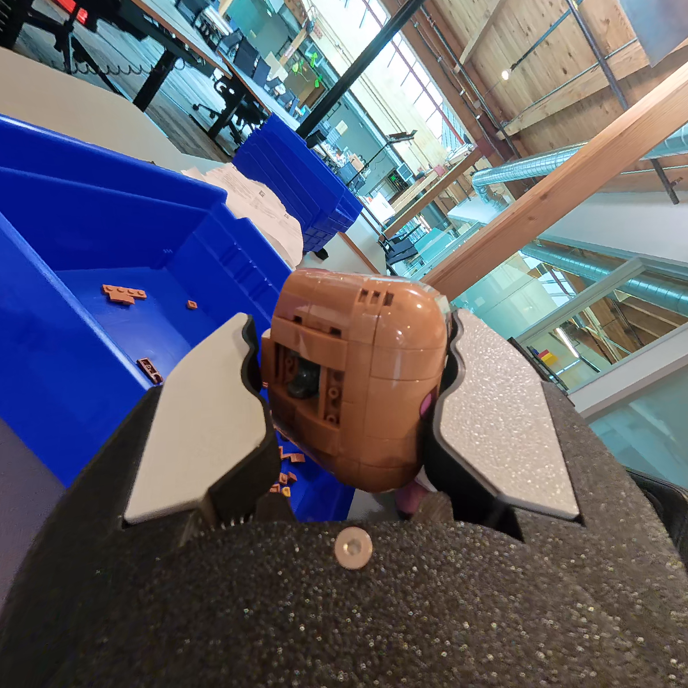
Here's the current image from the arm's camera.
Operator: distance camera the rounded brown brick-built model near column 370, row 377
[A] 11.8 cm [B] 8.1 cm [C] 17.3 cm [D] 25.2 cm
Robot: B
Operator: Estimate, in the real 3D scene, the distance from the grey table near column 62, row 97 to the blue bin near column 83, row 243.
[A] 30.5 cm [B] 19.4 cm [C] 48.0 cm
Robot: A
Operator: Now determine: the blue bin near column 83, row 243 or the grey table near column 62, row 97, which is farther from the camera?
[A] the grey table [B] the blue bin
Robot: A
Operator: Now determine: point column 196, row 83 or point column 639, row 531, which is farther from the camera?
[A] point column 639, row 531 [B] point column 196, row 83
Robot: B
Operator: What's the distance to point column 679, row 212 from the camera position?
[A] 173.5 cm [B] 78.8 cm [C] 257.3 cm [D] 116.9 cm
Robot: C
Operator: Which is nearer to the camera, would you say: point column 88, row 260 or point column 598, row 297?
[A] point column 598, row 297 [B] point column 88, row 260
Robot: B
